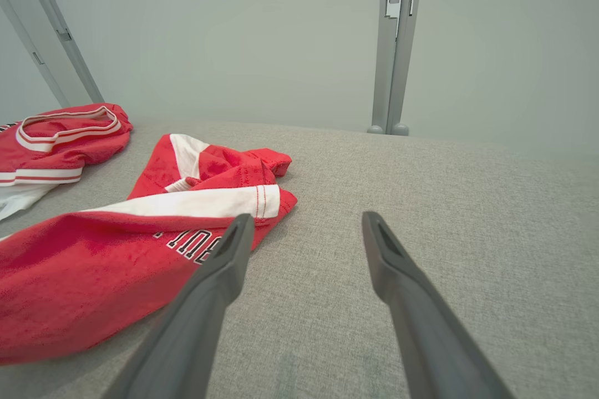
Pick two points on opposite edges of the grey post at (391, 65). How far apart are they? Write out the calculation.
True size ≈ 6.8 cm
Endpoints: (375, 65), (408, 67)
Apparent size = √((408 − 375)² + (67 − 65)²) = 33 px
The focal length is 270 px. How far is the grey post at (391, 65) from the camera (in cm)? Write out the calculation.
Depth = focal length × true size / apparent size = 270 × 6.8 / 33 = 55.6 cm
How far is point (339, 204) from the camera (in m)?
0.246
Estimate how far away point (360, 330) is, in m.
0.161
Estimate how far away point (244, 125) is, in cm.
41.8
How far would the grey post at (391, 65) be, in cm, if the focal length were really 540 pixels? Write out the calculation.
Depth = focal length × true size / apparent size = 540 × 6.8 / 33 = 111.3 cm
